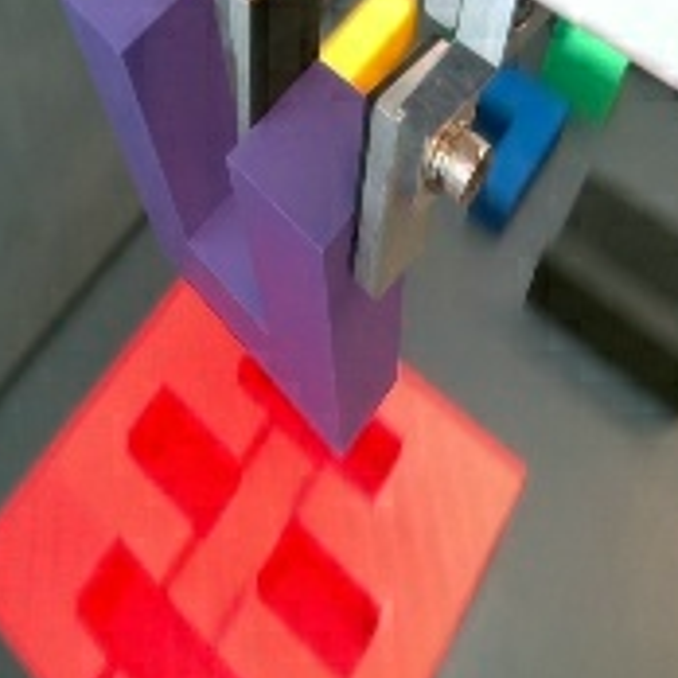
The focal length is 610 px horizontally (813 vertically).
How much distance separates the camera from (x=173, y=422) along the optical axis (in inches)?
14.62

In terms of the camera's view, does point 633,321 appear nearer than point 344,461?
No

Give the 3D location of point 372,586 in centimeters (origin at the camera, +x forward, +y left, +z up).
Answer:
(33.1, -1.7, -9.9)

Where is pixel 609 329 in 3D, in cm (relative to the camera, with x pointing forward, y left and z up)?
(42.7, -18.2, 0.5)

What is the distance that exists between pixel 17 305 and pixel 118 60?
321 mm

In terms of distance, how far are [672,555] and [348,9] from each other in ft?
1.442

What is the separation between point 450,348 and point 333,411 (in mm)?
270

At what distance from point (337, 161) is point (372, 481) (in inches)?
9.45

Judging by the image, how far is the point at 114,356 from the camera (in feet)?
1.441

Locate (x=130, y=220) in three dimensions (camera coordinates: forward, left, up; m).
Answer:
(0.476, 0.167, 0.072)

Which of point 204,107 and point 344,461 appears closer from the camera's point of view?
point 204,107

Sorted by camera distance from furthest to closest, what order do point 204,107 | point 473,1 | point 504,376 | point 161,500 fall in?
point 504,376, point 161,500, point 204,107, point 473,1

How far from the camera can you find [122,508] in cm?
34.2

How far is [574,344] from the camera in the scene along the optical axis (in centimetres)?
45.3

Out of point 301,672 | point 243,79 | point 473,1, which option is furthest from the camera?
point 301,672

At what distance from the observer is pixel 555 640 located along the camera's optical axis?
1.231ft

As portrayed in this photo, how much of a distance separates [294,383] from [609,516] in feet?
0.925

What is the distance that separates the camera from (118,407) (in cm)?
36.5

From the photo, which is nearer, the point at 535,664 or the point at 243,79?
the point at 243,79

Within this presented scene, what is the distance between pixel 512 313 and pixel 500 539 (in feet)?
0.426

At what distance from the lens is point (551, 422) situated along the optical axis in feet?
1.409

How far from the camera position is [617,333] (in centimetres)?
42.5

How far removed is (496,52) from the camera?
0.342 ft
